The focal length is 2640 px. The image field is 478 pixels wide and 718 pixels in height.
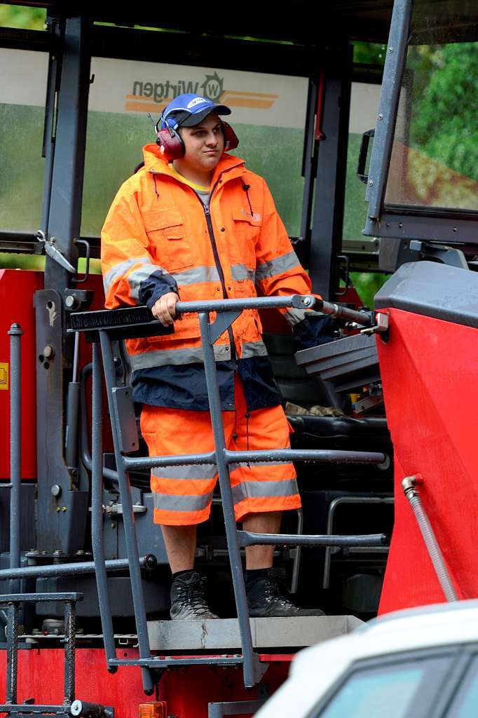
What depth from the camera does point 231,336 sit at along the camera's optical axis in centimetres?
903

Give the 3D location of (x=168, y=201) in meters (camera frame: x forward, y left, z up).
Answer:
(9.27, 0.25, 0.55)

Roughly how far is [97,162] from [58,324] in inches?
34.1

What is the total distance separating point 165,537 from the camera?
29.3ft

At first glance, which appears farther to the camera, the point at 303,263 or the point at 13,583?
the point at 303,263

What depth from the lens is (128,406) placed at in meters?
8.54

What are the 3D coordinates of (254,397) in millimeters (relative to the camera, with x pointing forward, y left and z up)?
(9164, -52, -132)

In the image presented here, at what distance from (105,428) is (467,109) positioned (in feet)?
11.5

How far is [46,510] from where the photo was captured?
10.1m

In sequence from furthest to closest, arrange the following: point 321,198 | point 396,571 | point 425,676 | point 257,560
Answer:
point 321,198 > point 257,560 > point 396,571 > point 425,676

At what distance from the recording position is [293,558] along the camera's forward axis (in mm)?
9852

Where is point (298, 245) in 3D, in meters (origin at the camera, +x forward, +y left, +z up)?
(11.70, -0.26, 0.50)

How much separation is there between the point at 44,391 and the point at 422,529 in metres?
3.50

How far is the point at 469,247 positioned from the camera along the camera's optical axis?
770cm

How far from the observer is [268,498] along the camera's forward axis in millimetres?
8953

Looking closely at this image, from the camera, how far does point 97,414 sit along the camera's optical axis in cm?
872

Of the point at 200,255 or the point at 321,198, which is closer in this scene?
the point at 200,255

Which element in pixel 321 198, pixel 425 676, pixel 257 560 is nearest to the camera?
pixel 425 676

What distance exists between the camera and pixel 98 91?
10742 mm

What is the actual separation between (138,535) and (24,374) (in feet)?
4.02

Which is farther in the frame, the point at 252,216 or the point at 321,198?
the point at 321,198

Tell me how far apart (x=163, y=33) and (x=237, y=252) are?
6.36 ft

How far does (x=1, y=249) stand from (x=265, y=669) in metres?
3.37
